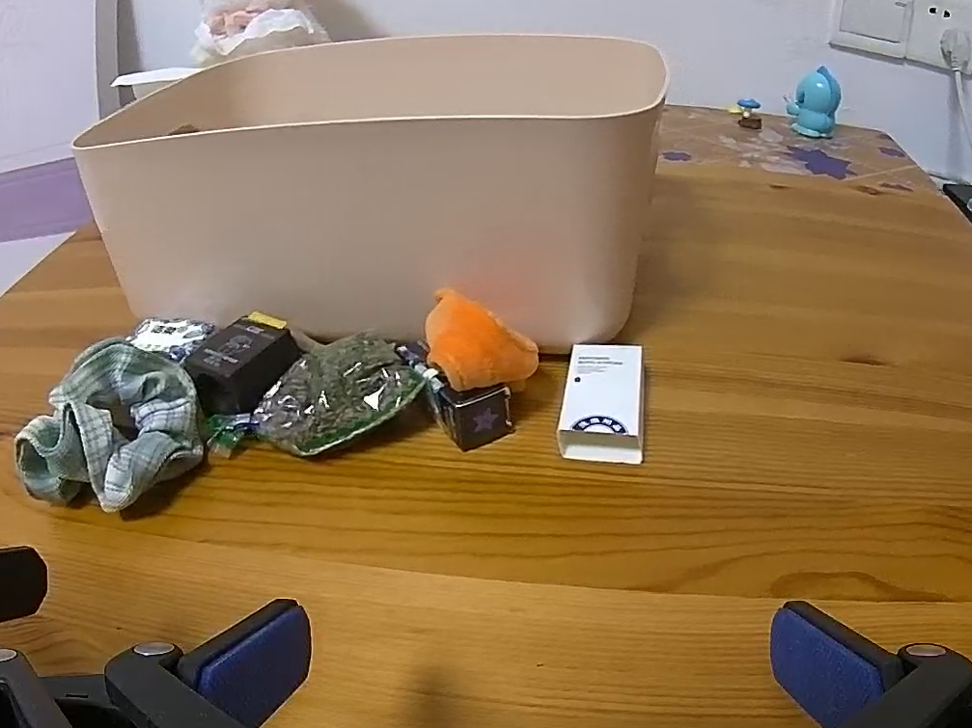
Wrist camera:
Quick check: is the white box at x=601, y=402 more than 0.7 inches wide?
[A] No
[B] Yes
B
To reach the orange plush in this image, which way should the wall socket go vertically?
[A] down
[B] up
A
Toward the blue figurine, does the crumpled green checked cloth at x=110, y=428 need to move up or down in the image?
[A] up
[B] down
A
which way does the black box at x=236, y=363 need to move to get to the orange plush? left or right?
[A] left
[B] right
B
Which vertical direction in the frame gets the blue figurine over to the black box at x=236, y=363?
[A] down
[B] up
A
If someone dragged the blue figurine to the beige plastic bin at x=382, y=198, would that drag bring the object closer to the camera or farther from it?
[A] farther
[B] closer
B
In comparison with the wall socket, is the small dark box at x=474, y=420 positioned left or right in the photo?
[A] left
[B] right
A
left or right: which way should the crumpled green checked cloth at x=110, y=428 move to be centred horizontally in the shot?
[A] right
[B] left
A
